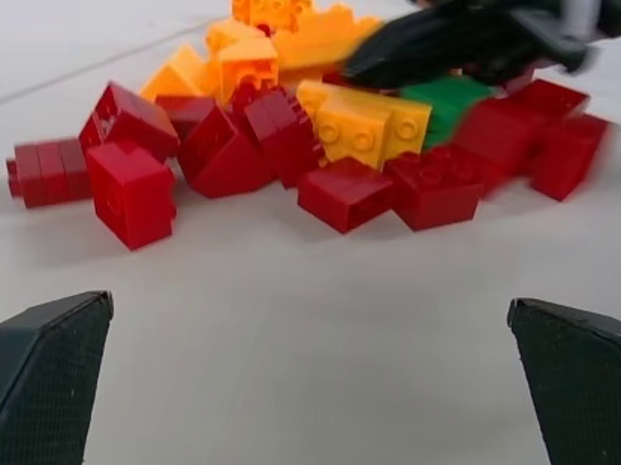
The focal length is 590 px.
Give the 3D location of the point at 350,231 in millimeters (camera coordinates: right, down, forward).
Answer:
(17, 0, 258)

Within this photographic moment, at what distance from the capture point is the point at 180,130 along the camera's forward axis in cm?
26.0

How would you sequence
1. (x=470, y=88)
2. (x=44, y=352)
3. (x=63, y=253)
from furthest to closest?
(x=470, y=88) > (x=63, y=253) > (x=44, y=352)

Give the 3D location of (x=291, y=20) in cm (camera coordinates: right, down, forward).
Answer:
(-1.3, -13.7, 39.1)

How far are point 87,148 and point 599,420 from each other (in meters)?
0.224

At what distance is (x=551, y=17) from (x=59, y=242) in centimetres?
23.9

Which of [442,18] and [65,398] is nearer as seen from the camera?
[65,398]

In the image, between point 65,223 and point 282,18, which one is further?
point 282,18

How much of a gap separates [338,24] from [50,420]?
11.96 inches

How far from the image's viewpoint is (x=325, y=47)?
12.85 inches

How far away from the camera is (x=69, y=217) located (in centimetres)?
24.6

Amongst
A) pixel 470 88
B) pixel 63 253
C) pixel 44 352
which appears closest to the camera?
pixel 44 352

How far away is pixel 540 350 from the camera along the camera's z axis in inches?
3.74

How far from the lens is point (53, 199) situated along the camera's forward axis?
0.247 m

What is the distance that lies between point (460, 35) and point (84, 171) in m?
0.185

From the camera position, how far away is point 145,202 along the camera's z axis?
0.225 meters

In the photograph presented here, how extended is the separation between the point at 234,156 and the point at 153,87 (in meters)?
0.086

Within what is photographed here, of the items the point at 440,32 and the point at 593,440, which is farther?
the point at 440,32

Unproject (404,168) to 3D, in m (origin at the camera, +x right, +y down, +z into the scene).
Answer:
(0.041, -0.028, 0.265)

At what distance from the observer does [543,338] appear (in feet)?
0.311

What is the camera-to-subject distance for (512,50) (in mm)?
298

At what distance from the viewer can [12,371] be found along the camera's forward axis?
6.4cm

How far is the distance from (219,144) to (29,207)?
8.5cm
